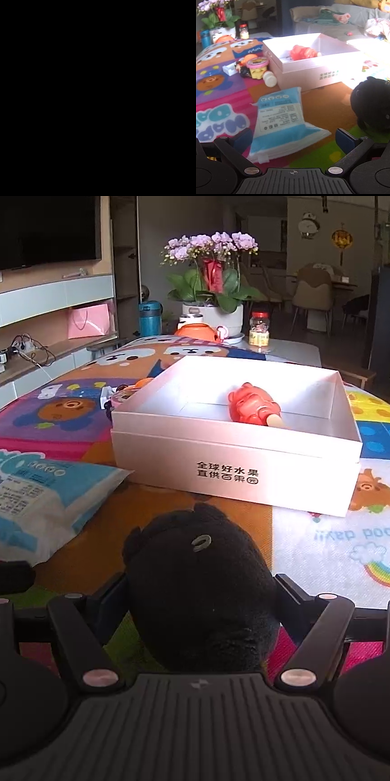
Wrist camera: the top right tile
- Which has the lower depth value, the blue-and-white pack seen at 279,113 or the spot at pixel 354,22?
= blue-and-white pack seen at 279,113
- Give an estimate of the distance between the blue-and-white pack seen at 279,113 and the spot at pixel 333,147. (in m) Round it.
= 0.09
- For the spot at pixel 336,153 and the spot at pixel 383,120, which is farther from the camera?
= spot at pixel 336,153
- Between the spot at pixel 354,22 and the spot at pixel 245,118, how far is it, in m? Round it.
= 1.86
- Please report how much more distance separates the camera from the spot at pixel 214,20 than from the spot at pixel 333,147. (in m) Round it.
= 0.81
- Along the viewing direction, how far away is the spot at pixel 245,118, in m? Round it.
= 0.23
